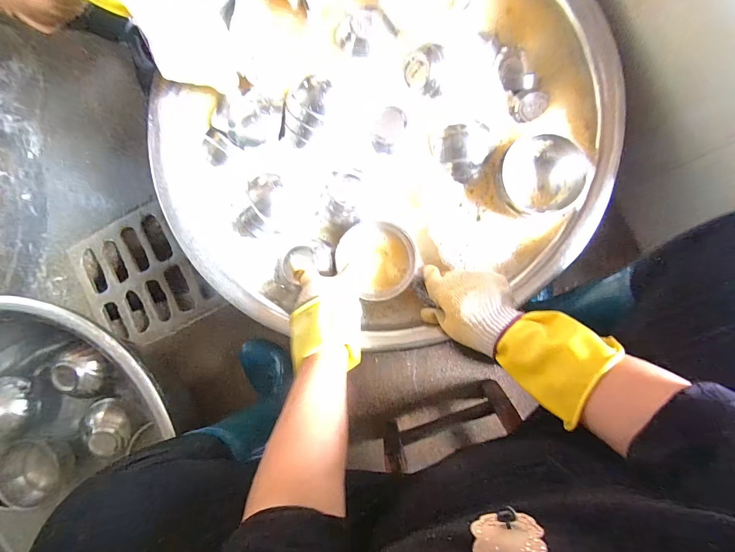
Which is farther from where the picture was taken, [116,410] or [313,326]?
[116,410]

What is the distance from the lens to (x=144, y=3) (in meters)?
0.43

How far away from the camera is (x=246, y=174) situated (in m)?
0.57

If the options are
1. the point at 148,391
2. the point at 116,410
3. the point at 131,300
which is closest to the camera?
the point at 148,391

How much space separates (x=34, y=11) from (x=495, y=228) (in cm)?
71.1

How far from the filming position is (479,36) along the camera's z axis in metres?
0.55

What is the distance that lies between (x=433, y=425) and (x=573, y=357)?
353mm

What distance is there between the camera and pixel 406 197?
0.56 meters

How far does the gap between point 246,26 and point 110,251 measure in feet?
1.88

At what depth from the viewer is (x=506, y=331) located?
1.273ft

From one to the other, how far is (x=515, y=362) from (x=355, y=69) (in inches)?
20.64

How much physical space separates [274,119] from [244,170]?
0.10 meters

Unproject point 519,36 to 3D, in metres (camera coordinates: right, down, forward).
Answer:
(0.252, -0.396, 0.544)

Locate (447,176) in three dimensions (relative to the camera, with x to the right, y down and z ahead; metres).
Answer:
(0.133, -0.165, 0.548)

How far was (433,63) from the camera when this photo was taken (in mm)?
531

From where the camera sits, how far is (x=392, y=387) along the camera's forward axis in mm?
678

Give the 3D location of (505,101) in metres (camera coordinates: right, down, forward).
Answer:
(0.230, -0.292, 0.549)

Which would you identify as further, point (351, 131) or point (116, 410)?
point (116, 410)

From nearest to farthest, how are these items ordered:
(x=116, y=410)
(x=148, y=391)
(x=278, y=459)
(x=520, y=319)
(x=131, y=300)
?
(x=278, y=459)
(x=520, y=319)
(x=148, y=391)
(x=116, y=410)
(x=131, y=300)

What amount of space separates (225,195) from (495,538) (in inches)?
22.47

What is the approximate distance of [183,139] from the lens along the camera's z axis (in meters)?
0.56

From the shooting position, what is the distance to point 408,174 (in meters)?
0.56

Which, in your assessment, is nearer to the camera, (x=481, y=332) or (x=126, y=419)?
(x=481, y=332)
